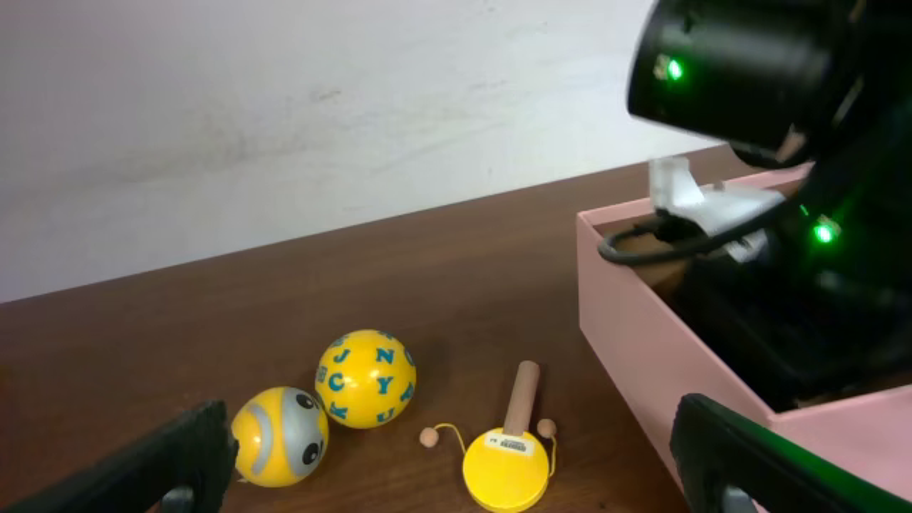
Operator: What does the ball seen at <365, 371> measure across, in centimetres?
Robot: ~6.2 centimetres
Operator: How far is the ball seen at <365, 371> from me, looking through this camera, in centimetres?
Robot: ~28.1 centimetres
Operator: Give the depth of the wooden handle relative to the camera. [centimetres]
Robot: ~31.4 centimetres
